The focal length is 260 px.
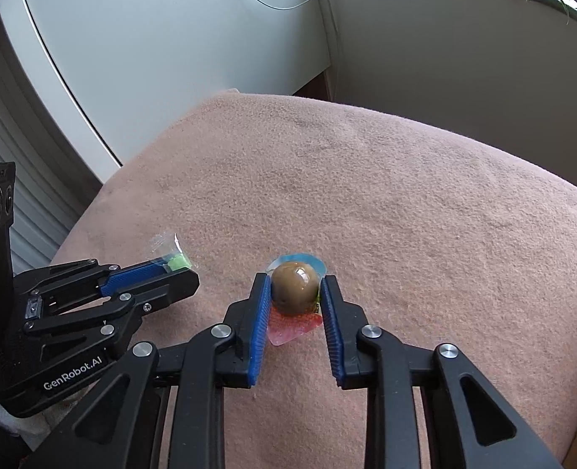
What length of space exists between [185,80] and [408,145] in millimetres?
355

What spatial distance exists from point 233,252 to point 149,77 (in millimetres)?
315

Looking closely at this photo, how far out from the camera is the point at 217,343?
74 millimetres

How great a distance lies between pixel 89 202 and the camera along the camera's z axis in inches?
15.65

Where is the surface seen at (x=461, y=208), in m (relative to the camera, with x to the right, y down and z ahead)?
(0.127, -0.017, 0.159)

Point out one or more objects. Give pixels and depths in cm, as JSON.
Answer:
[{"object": "brown ball", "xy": [294, 291], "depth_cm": 12.2}, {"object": "green candy", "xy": [177, 263], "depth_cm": 15.1}]

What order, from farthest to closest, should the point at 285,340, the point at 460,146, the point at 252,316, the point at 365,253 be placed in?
the point at 460,146 > the point at 365,253 > the point at 285,340 > the point at 252,316

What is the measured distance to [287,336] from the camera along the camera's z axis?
0.132 m

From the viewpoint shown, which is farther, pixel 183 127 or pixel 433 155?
pixel 183 127

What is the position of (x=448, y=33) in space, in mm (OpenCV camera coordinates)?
(354, -434, 357)

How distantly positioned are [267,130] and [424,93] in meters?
0.517

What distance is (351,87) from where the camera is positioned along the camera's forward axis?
65.7cm

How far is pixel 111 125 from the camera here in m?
0.283

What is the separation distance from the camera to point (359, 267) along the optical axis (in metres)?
0.157

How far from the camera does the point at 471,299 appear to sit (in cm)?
12.5

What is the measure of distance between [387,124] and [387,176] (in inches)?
2.89

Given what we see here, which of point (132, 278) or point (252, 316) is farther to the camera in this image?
point (132, 278)

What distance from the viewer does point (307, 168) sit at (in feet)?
0.701
